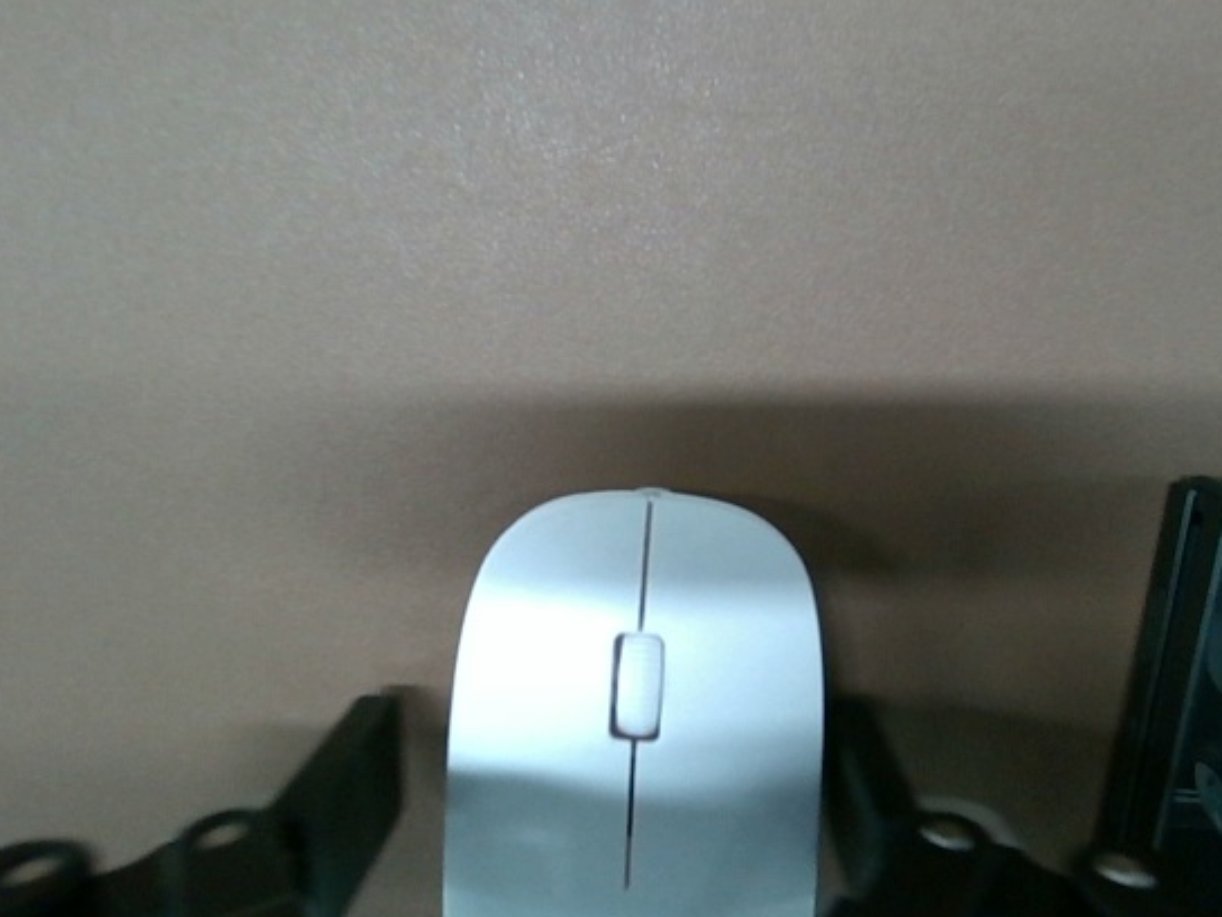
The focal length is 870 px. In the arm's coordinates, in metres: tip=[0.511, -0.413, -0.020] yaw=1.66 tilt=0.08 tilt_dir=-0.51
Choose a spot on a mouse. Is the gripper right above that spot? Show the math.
Mouse: at (639, 691)
Where the gripper would land: (612, 732)
Error right in the picture ~ 0.008 m
Error up in the picture ~ 0.024 m
Picture right, in the arm's axes = (cos(yaw), sin(yaw)) = (cos(1.66), sin(1.66)) = (-0.089, 0.996)
Picture up, in the arm's axes = (-sin(yaw), cos(yaw)) = (-0.996, -0.089)
Move = error right * picture right + error up * picture up = 0.008 * (-0.089, 0.996) + 0.024 * (-0.996, -0.089) = (-0.025, 0.006) m
Target = tip + move = (0.511, -0.413) + (-0.025, 0.006) = (0.486, -0.407) m
Distance to move = sqrt((-0.025)**2 + 0.006**2) = 0.026 m
Lined up (within 0.02 m)? 0.026 >= 0.02, so no
